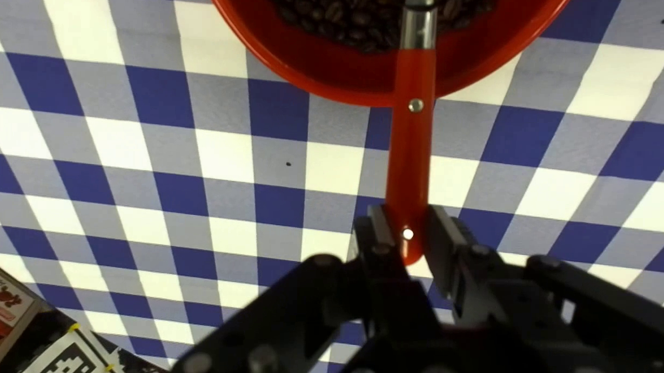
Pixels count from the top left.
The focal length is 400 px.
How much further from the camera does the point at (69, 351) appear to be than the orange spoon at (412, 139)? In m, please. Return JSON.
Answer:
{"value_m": 1.359}
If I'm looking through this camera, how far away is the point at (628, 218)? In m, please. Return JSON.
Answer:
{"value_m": 0.298}
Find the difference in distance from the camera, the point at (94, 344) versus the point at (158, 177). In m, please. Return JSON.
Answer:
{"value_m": 1.255}
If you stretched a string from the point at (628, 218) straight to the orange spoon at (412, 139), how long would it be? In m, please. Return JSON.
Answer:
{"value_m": 0.244}
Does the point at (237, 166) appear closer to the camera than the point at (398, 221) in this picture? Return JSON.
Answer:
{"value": false}
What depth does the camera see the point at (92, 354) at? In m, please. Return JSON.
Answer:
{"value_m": 1.579}
